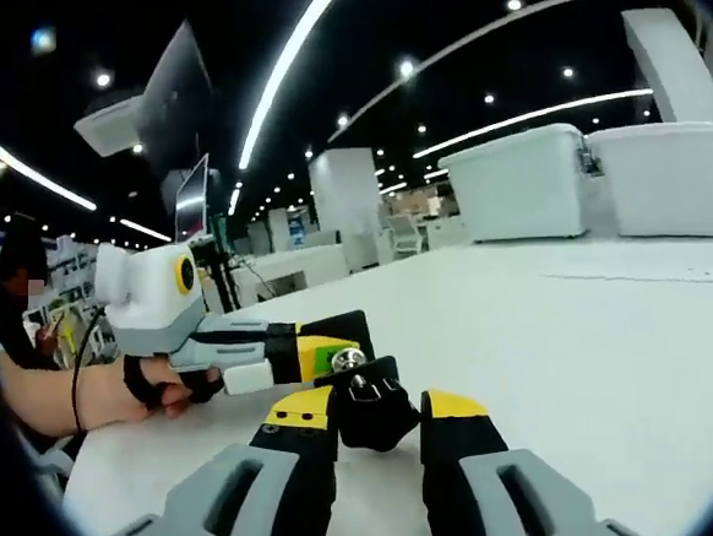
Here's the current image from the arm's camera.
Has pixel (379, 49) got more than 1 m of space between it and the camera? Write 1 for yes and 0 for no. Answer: 1
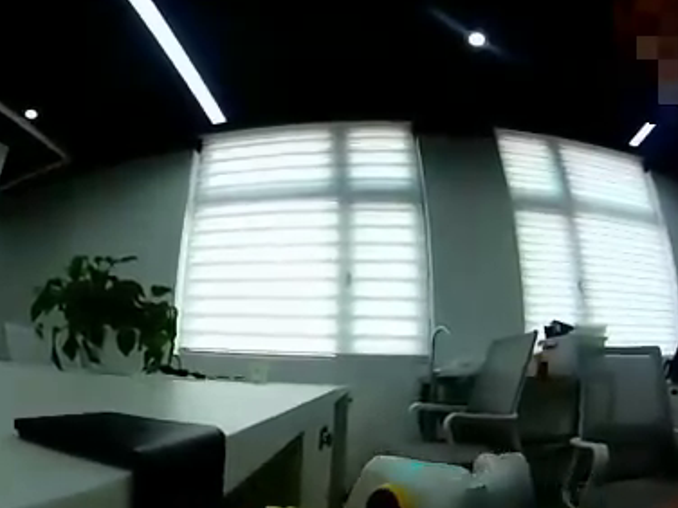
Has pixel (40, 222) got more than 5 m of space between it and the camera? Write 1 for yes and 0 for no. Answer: 0
